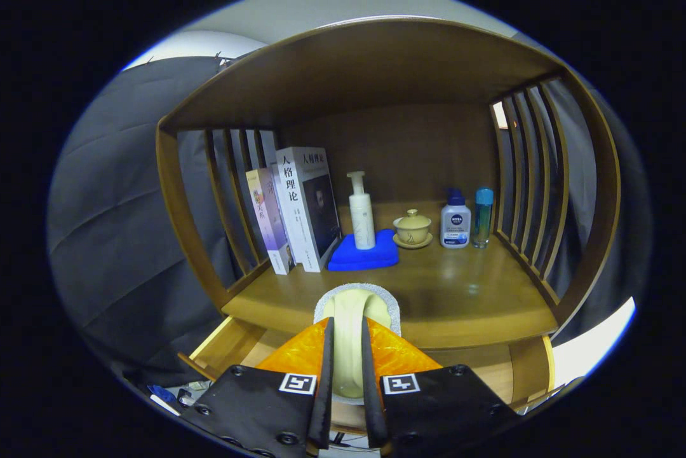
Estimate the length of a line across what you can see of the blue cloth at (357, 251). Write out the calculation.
Actual size ≈ 13.2 cm
Edges: (332, 255), (397, 246)
Apparent size = √((397 - 332)² + (255 - 246)²) = 66 px
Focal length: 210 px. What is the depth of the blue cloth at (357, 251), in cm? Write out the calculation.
Depth = focal length × actual size / apparent size = 210 × 13.2 / 66 = 42.0 cm
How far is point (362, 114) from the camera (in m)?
0.41
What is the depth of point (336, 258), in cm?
39.8
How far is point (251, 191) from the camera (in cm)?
34.1
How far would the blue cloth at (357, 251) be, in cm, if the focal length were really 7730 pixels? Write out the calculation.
Depth = focal length × actual size / apparent size = 7730 × 13.2 / 66 = 1546.0 cm
